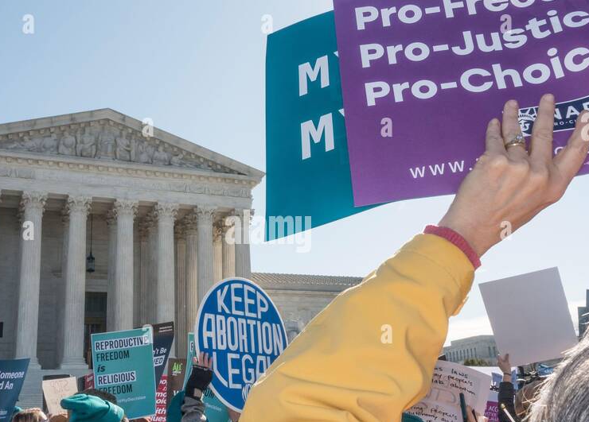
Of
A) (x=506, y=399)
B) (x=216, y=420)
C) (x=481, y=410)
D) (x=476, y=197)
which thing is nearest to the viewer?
(x=476, y=197)

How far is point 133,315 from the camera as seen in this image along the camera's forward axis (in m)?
38.8

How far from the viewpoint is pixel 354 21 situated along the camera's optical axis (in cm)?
252

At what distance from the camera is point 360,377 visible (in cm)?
113

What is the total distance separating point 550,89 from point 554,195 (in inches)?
39.3

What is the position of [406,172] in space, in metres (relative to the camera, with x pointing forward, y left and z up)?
(2.26, -0.38, 0.13)

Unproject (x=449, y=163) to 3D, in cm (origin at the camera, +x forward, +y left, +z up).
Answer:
(228, -53, 16)

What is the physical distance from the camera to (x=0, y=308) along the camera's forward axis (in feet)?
124

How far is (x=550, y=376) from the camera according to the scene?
1.16 meters

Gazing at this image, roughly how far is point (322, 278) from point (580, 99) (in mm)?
48368

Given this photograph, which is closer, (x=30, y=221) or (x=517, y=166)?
(x=517, y=166)

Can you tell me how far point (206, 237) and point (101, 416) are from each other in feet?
118

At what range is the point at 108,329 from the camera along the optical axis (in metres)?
36.6

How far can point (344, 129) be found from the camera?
2.52 m

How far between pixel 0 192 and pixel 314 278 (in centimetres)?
2327

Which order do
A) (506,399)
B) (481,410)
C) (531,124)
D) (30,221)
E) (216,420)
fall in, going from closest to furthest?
(531,124) → (481,410) → (506,399) → (216,420) → (30,221)

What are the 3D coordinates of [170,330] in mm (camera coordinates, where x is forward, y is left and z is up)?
(11173, 2150, -2072)

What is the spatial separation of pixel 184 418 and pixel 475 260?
11.8 ft

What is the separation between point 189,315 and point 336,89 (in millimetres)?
39366

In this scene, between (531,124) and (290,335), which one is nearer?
(531,124)

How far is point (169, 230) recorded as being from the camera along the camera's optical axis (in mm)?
39459

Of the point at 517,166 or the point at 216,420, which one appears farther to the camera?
the point at 216,420

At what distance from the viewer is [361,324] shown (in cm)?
115
